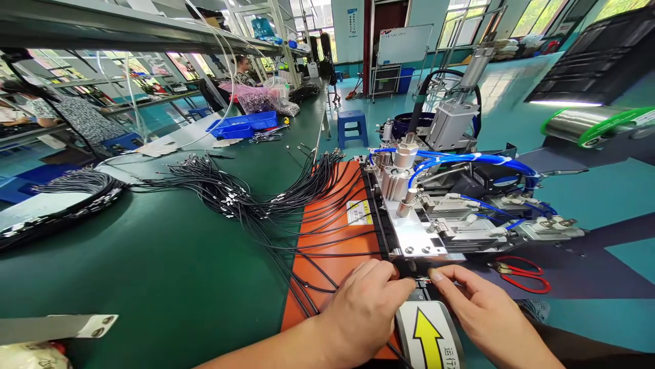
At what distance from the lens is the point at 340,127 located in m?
1.983

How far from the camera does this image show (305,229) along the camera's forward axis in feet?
1.105

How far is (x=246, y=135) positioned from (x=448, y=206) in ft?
3.076

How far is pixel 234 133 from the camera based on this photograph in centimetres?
81.3

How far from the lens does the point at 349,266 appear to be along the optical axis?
26.1 cm

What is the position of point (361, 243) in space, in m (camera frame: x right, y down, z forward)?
(0.049, 0.144, 0.296)

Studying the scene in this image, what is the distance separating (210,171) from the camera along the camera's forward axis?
0.572 metres

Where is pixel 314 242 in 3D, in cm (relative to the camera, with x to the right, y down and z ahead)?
(-3.8, 14.5, 30.9)

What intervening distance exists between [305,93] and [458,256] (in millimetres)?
1833

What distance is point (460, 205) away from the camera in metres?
0.304

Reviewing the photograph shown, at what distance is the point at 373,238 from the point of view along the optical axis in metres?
0.303

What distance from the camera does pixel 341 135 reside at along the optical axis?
199.6 centimetres

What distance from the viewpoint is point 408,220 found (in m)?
0.244

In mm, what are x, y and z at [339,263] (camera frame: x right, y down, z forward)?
(7, 174, 268)

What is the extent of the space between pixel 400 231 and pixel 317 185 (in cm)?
26.7
